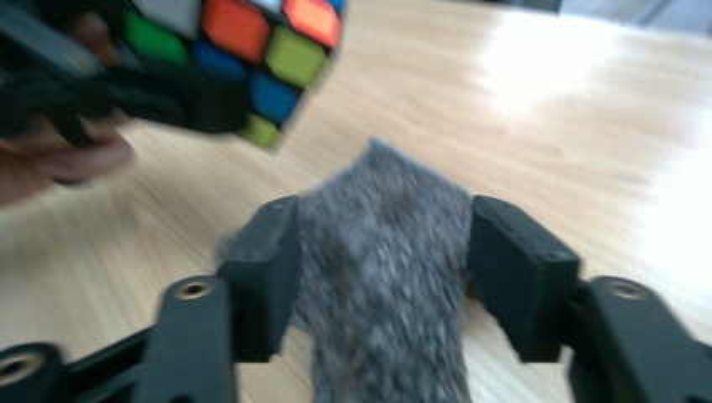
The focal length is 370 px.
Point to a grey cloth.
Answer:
(382,252)

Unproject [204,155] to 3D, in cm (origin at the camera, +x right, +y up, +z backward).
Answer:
(-11.9, 3.6, -28.8)

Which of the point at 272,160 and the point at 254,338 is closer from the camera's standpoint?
the point at 254,338

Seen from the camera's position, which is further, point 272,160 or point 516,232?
point 272,160

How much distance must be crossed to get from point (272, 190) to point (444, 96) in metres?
0.170

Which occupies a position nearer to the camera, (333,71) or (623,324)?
(623,324)

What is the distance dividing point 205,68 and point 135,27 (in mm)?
27

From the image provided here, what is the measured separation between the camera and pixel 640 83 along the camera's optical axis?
0.296 m

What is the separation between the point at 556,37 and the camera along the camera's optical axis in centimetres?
37.4

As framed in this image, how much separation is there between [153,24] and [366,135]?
0.186m

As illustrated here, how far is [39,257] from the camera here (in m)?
0.226

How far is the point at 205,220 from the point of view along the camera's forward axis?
233mm

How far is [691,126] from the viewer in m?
0.248

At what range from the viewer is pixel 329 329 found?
16.3cm

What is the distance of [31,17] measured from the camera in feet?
0.380

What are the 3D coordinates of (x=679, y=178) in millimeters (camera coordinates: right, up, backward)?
(192, 13, -215)

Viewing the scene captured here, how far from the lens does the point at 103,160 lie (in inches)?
7.36

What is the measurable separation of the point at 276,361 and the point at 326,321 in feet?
0.092
